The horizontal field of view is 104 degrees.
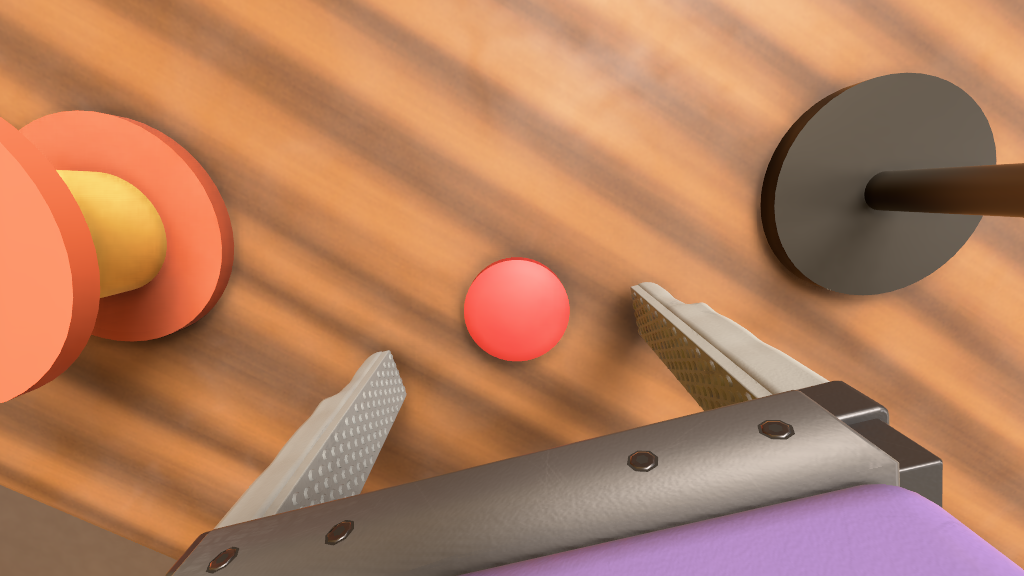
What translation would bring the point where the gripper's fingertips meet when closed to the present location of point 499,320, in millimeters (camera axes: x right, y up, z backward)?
(-7, 10, 3)

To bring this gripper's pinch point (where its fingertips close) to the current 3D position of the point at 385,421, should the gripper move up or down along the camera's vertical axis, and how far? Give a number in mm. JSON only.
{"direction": "down", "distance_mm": 28}

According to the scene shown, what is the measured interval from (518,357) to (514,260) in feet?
0.15

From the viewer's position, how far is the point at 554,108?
0.563 feet

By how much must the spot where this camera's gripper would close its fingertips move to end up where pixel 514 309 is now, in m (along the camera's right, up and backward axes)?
(0.000, 0.015, 0.005)

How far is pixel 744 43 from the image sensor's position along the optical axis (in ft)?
0.54

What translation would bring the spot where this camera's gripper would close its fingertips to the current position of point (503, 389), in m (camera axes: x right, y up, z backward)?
(-0.005, -0.026, -0.017)

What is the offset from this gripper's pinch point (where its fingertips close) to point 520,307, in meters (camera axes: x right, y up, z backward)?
(0.003, 0.016, 0.005)

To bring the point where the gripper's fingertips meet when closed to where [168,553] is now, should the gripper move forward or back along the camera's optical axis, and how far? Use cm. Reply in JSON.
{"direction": "forward", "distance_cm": 4.2}

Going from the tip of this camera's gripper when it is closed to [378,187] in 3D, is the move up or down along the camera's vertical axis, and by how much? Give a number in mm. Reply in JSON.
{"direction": "up", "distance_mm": 69}

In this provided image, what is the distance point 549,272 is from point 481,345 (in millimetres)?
46

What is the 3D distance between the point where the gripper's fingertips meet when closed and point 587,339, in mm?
37

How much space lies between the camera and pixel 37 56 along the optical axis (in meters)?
0.17

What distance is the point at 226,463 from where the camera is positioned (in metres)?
0.21

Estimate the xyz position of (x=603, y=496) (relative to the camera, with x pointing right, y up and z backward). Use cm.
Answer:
(1.3, -3.0, -5.9)

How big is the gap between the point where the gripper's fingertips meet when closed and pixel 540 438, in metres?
0.06

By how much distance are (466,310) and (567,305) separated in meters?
0.05

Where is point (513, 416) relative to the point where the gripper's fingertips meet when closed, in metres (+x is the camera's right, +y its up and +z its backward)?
(0.000, -0.040, -0.021)

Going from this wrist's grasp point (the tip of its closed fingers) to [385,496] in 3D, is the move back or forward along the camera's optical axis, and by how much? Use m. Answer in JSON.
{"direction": "back", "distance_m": 0.112}

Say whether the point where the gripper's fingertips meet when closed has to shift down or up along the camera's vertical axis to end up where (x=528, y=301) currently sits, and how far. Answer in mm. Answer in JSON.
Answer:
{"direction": "up", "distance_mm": 19}
